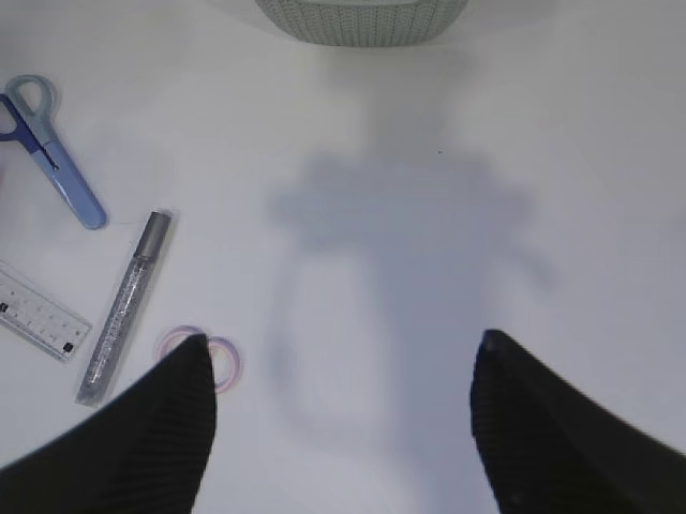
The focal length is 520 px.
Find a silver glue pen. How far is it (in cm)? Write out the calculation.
Pixel: (123, 311)
Edges: (87, 403), (160, 214)
Size in pixels = √((160 − 87)² + (403 − 214)²) = 203 px
Real size ≈ 12.8 cm
Depth = focal length × real size ÷ size in pixels = 520 × 12.8 ÷ 203 = 32.8 cm
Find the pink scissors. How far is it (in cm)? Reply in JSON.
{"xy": [234, 359], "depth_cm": 34.3}
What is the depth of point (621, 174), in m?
0.345
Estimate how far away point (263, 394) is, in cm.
34.0
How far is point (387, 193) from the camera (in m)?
0.352
